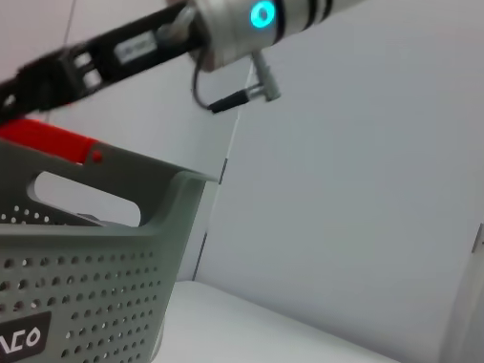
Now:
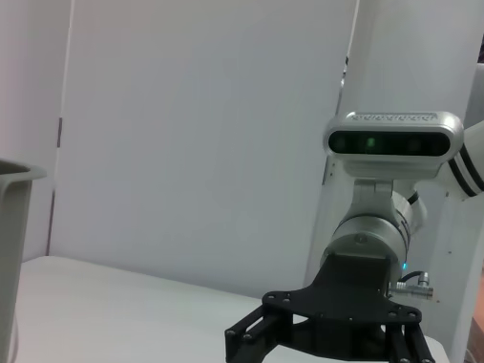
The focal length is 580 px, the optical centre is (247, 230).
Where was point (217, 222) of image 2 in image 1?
[355, 273]
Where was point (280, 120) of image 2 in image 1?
[434, 182]
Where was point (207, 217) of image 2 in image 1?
[346, 267]
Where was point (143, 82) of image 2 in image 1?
[305, 133]
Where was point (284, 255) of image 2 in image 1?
[420, 318]
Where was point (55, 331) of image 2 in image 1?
[192, 343]
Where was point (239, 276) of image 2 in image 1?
[370, 332]
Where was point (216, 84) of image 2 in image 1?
[374, 141]
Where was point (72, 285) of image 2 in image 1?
[210, 309]
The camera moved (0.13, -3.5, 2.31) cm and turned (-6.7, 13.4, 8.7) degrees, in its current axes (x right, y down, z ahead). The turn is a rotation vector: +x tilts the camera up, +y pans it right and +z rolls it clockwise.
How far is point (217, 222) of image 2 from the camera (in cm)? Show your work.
Same point in image 1: (355, 273)
Lens distortion: small
Corrected for the turn = (355, 273) rotated by (6.7, -13.4, -8.7) degrees = (218, 199)
Shift in y = 199 - 222 = -23 px
Pixels from centre = 199 - 230 = -31 px
Depth = (focal length * move down - pixels from centre * move ahead) / shift = (580 * (-3.5) - (-31) * 2.31) / (-23) = (-2030 - (-71.61)) / (-23) = -1958.39 / (-23) = 85.1 cm
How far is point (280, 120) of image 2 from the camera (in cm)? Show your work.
Same point in image 1: (434, 182)
Lens distortion: small
Corrected for the turn = (434, 182) rotated by (6.7, -13.4, -8.7) degrees = (281, 99)
Shift in y = 99 - 120 = -21 px
Pixels from centre = 99 - 230 = -131 px
Depth = (focal length * move down - pixels from centre * move ahead) / shift = (580 * (-3.5) - (-131) * 2.31) / (-21) = (-2030 - (-302.61)) / (-21) = -1727.39 / (-21) = 82.3 cm
